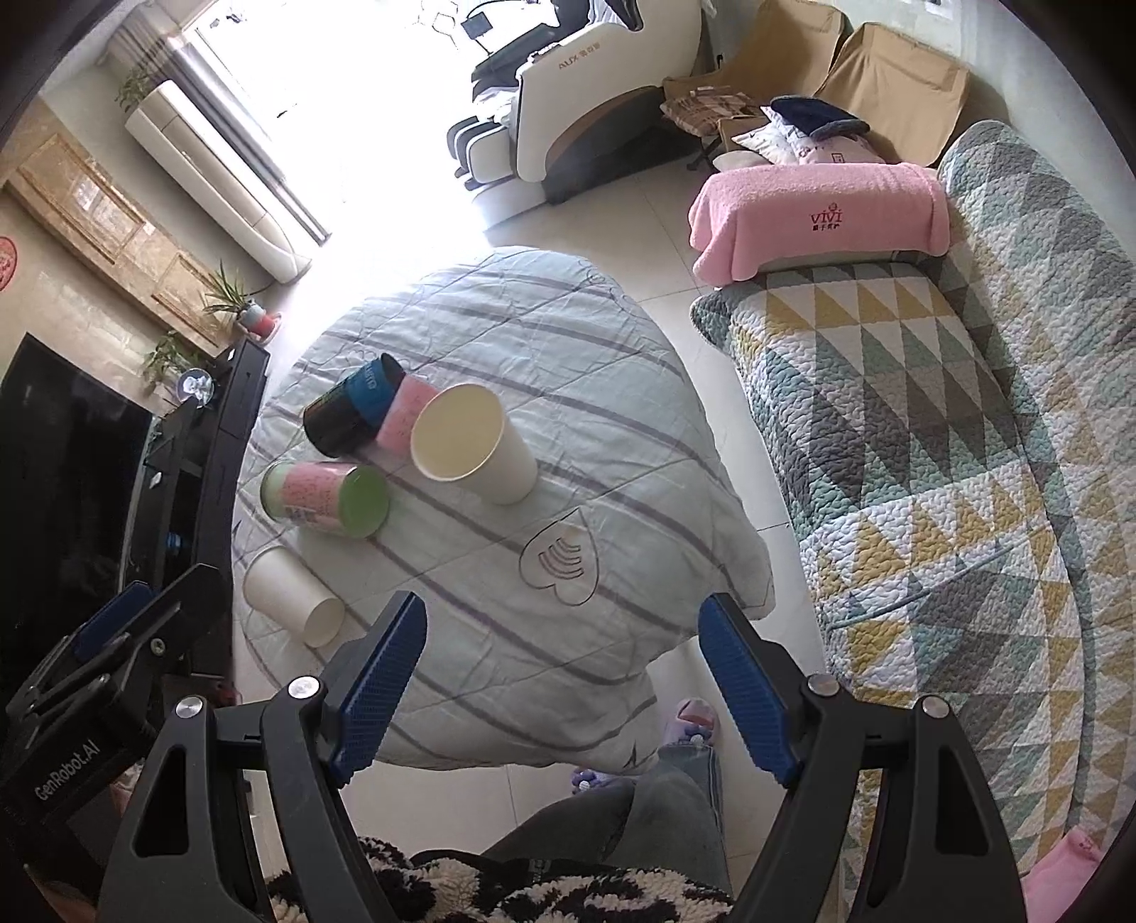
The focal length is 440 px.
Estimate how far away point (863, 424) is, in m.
0.608
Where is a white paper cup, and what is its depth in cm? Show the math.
Position in the image: (467, 444)
Edges: (428, 477), (513, 426)
Size in pixels = √((513 − 428)² + (477 − 426)²) = 99 px
True size ≈ 6.6 cm
Distance = focal length × true size / size in pixels = 440 × 6.6 / 99 = 29.3 cm
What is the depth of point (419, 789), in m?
0.936
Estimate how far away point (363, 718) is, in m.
0.075
